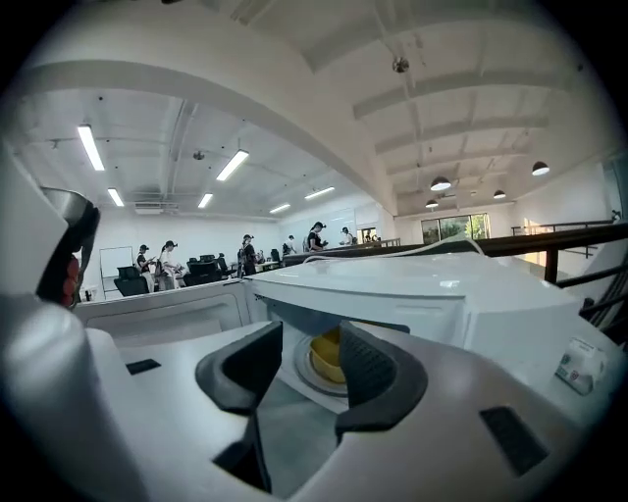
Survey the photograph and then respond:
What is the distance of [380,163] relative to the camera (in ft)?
13.543

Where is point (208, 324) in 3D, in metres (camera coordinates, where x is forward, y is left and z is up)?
(0.228, 0.197, -0.147)

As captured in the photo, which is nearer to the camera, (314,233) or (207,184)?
(314,233)

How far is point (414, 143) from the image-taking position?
3045 mm

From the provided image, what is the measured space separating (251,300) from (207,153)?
421.6cm

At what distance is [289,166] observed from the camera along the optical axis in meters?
4.337

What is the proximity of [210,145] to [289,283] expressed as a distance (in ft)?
13.296

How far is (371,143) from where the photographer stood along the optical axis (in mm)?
3419

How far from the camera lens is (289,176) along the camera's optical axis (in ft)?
16.457

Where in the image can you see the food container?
[330, 359]

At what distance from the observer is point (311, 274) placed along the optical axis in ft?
0.939

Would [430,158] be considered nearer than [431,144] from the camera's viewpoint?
No

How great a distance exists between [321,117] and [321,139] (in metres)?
0.449

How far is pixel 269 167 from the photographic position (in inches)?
162.99

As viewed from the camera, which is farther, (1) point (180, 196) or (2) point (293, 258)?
(1) point (180, 196)

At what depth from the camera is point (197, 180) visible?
3736 mm

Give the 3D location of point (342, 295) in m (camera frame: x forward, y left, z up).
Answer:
(0.165, -0.035, -0.057)

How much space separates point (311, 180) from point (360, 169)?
135.76 inches
